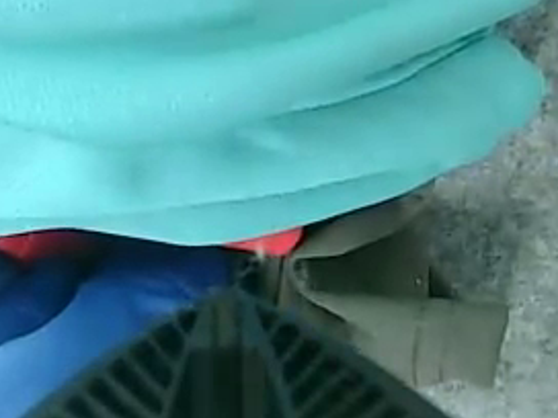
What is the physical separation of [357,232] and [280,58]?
63mm

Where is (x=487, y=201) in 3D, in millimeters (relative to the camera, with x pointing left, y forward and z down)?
(-55, 243, -2)

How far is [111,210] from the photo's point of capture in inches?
6.54

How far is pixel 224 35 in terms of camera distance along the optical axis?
0.163 m

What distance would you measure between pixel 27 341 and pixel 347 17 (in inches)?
3.41

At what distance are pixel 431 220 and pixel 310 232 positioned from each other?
4.7cm

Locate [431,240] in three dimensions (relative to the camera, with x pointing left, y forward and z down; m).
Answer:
(-0.040, 0.245, 0.008)

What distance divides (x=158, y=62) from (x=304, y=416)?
7.1cm

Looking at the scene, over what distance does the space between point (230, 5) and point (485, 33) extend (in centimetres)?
6.1

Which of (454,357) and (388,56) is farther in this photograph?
(454,357)

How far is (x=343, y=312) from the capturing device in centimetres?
21.4

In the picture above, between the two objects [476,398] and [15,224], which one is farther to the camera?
[476,398]

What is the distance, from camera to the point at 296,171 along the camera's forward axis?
18.0cm

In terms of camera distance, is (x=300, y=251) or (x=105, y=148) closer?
(x=105, y=148)

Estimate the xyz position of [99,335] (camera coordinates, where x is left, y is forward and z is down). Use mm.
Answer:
(35, 181, 24)

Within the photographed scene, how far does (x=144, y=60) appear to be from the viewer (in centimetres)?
15.3

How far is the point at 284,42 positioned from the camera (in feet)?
0.551

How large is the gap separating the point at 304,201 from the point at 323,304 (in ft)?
0.112

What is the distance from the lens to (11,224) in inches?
6.85

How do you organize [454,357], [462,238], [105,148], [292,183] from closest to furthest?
1. [105,148]
2. [292,183]
3. [454,357]
4. [462,238]

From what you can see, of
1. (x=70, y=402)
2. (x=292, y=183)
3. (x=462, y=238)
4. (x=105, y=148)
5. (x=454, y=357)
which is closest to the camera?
(x=70, y=402)

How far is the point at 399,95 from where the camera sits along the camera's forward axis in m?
0.185

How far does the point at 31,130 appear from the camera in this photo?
149 millimetres
